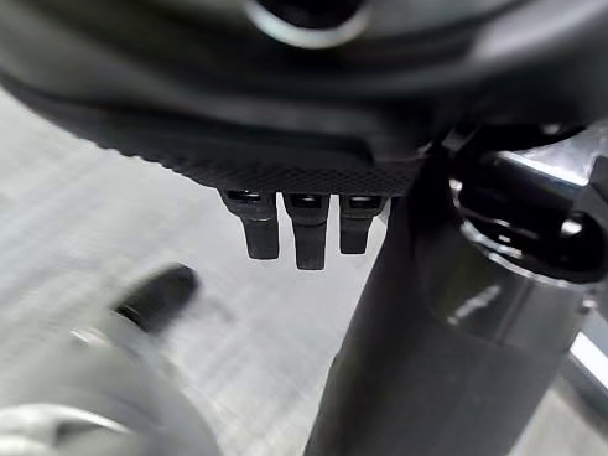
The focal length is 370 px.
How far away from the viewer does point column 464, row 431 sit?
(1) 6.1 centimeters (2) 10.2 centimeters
1
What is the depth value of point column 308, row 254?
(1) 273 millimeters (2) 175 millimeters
2
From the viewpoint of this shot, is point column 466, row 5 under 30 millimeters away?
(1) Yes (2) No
2
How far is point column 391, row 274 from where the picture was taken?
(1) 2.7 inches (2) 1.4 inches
1
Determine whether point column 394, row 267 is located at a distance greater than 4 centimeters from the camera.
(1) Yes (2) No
1
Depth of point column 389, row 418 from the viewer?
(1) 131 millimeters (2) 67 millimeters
2
